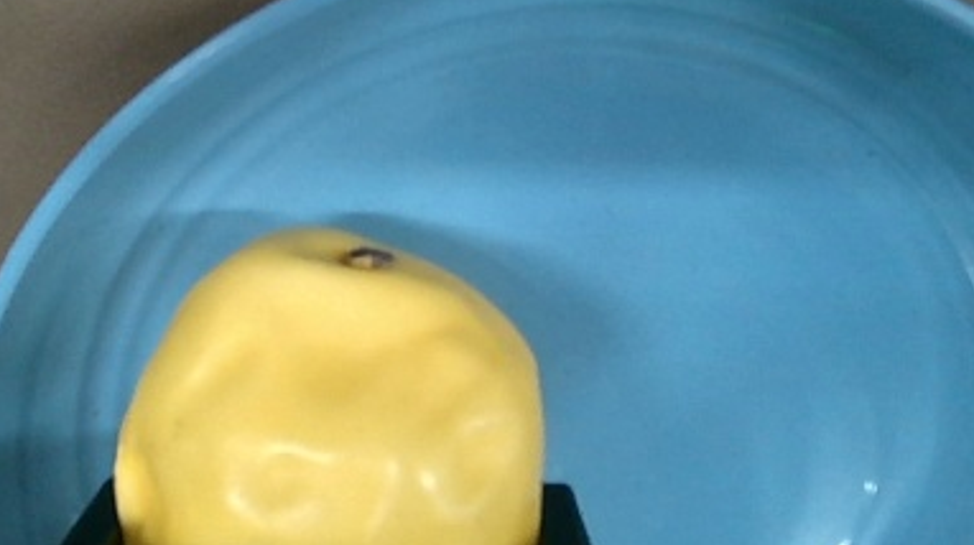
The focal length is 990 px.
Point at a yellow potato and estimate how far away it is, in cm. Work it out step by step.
Pixel: (332, 459)
Edge pixels: (121, 504), (539, 504)
Size in the image = 539 - 121 = 418 px
Real size ≈ 5.5 cm
Depth = focal length * real size / size in the image = 990 * 5.5 / 418 = 13.0 cm
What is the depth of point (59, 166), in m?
0.159
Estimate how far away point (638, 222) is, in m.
0.159
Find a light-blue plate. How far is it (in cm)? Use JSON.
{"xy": [852, 294], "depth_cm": 16.2}
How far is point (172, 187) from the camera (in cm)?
15.0
